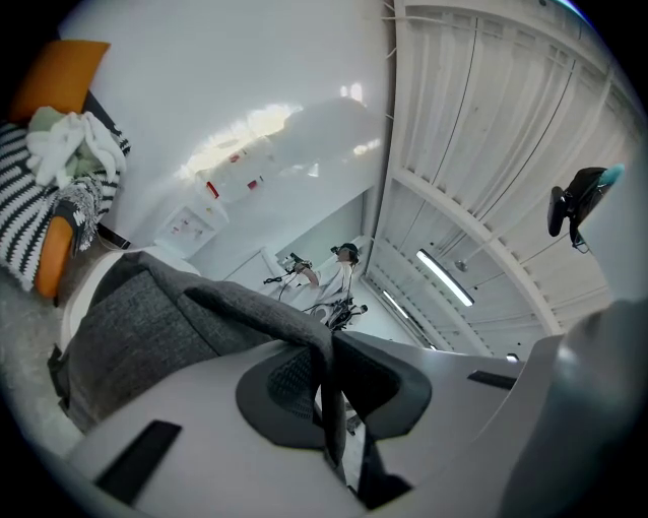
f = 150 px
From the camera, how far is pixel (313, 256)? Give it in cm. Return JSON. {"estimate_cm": 287.4}
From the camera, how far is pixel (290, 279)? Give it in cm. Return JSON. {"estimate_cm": 145.3}
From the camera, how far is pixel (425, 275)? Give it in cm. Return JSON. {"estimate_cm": 297.9}
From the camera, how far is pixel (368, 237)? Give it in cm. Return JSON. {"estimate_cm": 354.4}
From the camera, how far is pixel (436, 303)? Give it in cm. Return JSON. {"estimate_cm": 305.9}
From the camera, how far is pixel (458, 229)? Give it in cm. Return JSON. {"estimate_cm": 163.1}
